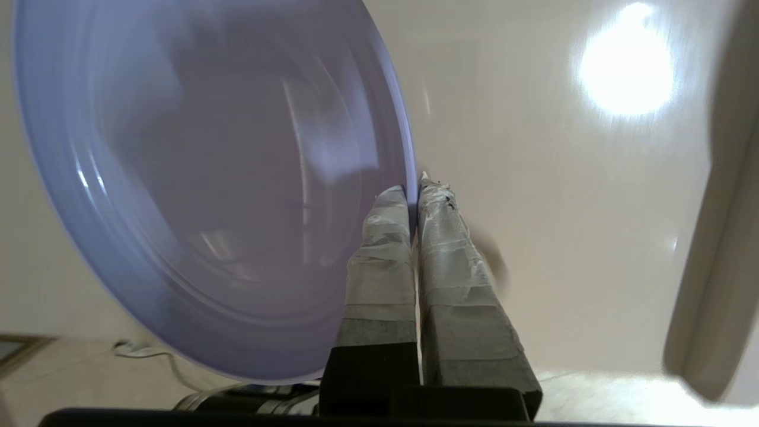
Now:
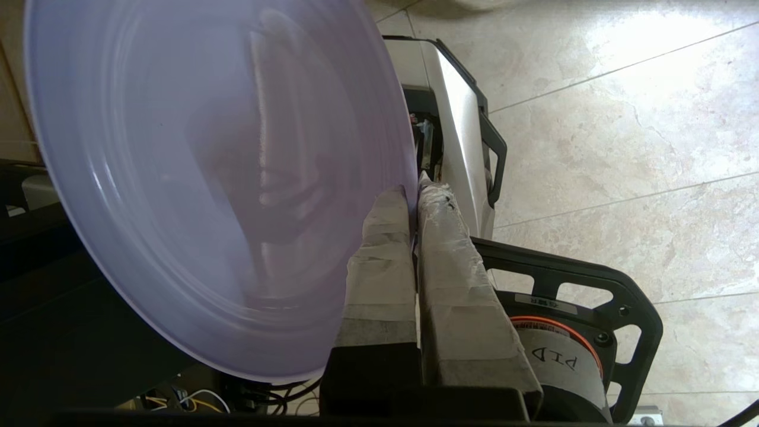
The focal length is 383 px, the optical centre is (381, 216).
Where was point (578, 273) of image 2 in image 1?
out of view
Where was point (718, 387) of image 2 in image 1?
out of view
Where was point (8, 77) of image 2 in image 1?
out of view
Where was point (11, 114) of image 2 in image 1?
out of view
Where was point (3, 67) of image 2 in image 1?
out of view
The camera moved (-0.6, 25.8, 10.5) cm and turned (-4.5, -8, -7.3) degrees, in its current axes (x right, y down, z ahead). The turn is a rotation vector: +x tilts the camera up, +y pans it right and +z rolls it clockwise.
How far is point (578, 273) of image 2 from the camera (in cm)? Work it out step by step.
Same point in image 1: out of view, so can't triangulate
Estimated depth ≈ 27.4 cm
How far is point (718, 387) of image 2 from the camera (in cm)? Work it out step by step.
Same point in image 1: out of view, so can't triangulate
Estimated depth ≈ 113.6 cm
